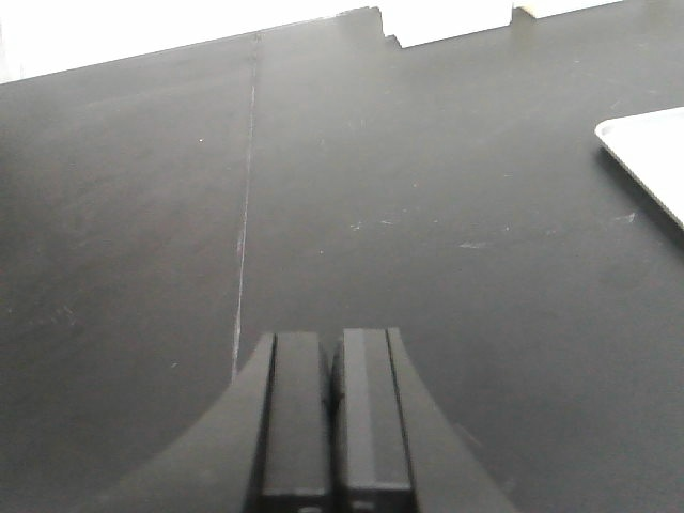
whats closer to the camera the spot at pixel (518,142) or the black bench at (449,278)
It looks like the black bench at (449,278) is nearer.
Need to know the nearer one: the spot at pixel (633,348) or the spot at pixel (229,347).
The spot at pixel (633,348) is nearer the lens.
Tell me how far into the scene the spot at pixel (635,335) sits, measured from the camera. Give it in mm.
It's 260 millimetres away.
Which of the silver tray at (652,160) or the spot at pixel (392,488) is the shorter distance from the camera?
Closer: the spot at pixel (392,488)
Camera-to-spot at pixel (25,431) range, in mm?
Roughly 278 millimetres from the viewpoint.
